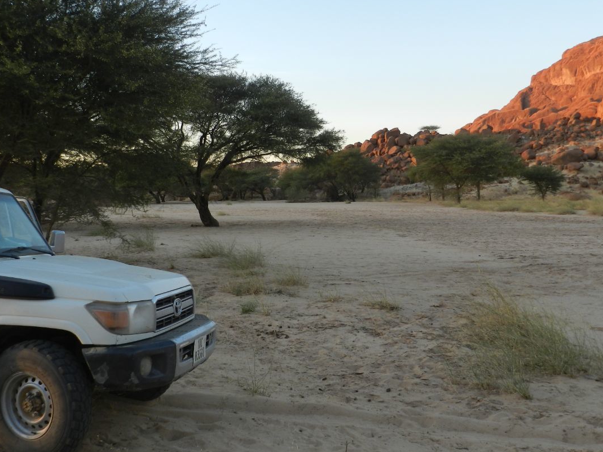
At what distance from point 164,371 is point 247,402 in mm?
1419

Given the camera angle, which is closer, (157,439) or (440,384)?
(157,439)

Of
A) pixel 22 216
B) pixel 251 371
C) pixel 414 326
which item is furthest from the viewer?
pixel 414 326

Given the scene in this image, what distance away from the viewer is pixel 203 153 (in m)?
26.2

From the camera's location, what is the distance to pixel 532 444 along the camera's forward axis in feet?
13.9

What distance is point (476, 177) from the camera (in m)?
51.5

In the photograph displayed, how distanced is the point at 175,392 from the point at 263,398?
2.66 ft

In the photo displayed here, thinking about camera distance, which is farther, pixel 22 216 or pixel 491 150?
pixel 491 150

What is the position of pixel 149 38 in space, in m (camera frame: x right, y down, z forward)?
(-3.11, -3.84, 11.55)

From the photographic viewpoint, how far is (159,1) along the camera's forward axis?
11689 millimetres

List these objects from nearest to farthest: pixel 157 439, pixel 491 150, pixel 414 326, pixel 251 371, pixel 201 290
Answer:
1. pixel 157 439
2. pixel 251 371
3. pixel 414 326
4. pixel 201 290
5. pixel 491 150

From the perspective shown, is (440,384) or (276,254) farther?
(276,254)

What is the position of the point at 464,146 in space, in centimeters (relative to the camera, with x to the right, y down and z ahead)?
(1514, -743, 5320)

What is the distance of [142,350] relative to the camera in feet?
11.9

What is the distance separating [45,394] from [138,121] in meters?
8.19

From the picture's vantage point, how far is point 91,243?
722 inches

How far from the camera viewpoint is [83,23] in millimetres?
10546

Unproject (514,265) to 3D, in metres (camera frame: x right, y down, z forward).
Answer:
(4.95, 0.91, 13.39)

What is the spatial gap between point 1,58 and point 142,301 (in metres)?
7.54

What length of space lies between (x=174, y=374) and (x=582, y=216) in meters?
32.2

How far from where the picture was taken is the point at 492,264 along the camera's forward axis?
13545 mm

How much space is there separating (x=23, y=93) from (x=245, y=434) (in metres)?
8.12

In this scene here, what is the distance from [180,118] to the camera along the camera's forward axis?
43.8 ft
